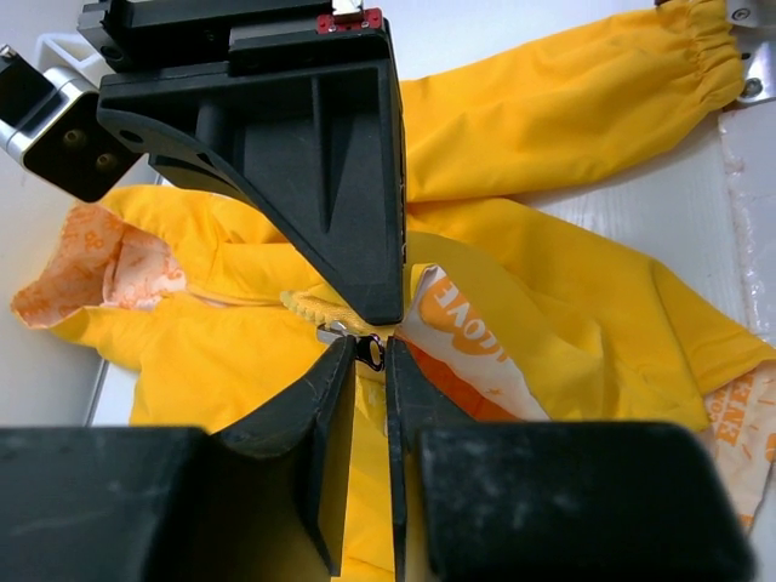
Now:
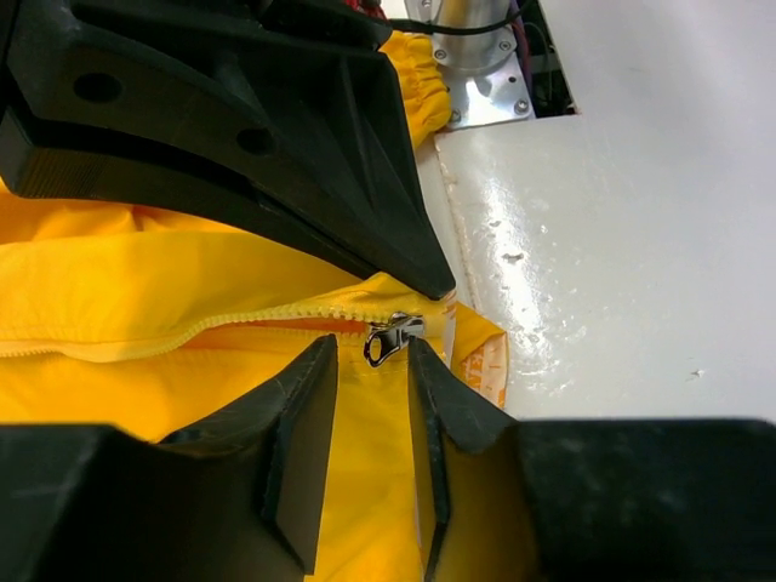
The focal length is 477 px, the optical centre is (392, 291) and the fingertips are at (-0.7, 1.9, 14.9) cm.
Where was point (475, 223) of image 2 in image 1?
[765, 220]
